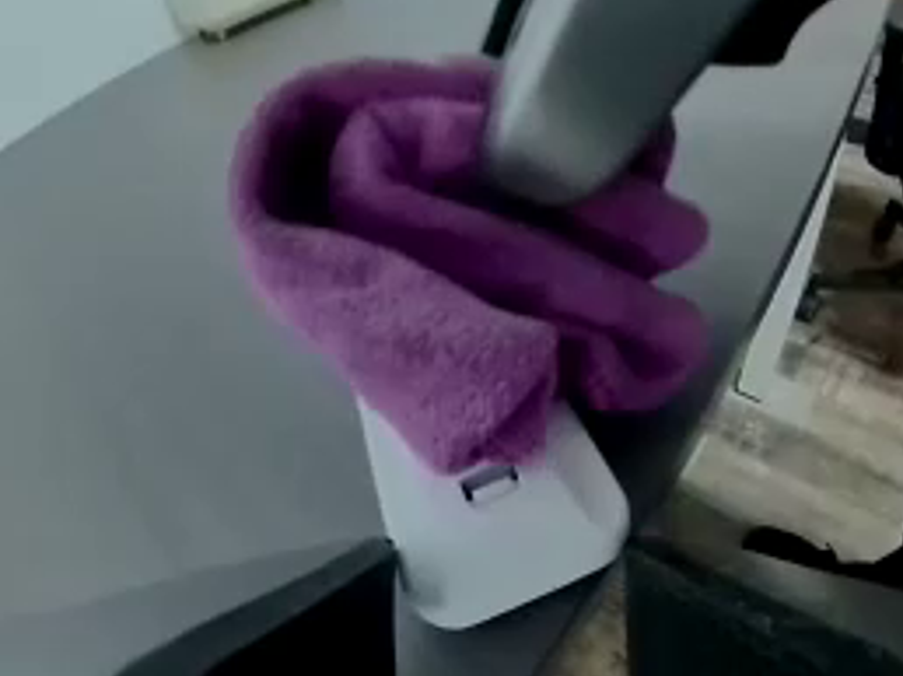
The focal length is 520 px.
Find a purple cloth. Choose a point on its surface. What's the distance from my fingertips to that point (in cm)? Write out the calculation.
Where the fingertips would meet: at (534, 532), depth ~ 11.0 cm
Purple cloth: at (456, 306), depth ~ 10.2 cm
Forward = object depth - fingertip depth = 10.2 - 11.0 = -0.8 cm
Right of the fingertips ~ -1.6 cm
Down from the fingertips ~ -5.0 cm
Total distance = sqrt(forward**2 + right**2 + down**2) = sqrt((-0.8)**2 + (-1.6)**2 + (-5.0)**2) = 5.3 cm
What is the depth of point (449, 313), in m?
0.10
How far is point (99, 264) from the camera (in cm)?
24.5
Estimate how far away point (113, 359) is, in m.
0.19
